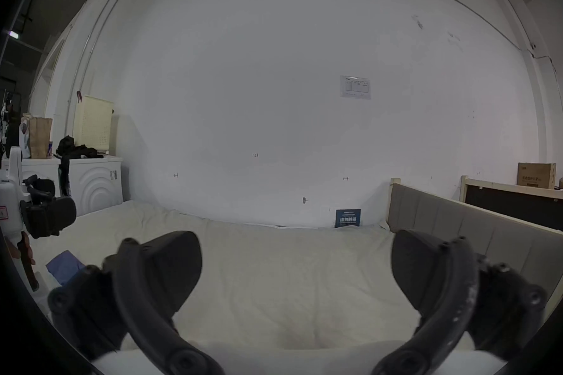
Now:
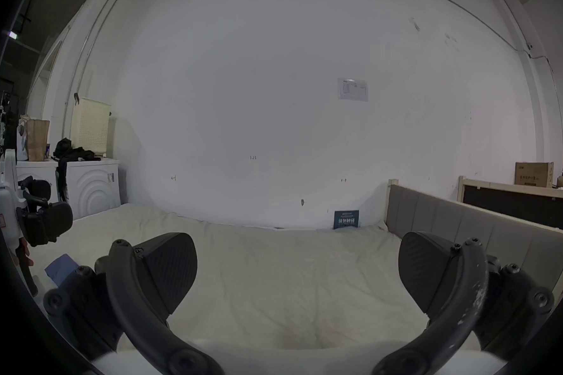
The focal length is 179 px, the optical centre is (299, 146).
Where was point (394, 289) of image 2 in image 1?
[394, 289]
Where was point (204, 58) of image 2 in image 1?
[206, 57]
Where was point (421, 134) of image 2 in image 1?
[424, 133]
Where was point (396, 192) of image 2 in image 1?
[397, 191]
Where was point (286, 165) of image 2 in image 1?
[288, 163]
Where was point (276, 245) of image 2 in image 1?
[277, 243]
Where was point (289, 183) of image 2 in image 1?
[291, 181]
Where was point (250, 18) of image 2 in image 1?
[252, 16]
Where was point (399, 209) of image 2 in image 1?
[401, 209]
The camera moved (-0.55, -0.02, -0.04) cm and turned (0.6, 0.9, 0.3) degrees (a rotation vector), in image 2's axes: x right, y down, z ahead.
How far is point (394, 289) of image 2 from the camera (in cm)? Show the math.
In image 1: (394, 289)
Lens distortion: too large to triangulate
Estimated depth ≈ 44.2 cm
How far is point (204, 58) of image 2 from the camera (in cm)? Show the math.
In image 1: (206, 57)
Lens distortion: too large to triangulate
Estimated depth ≈ 119.3 cm
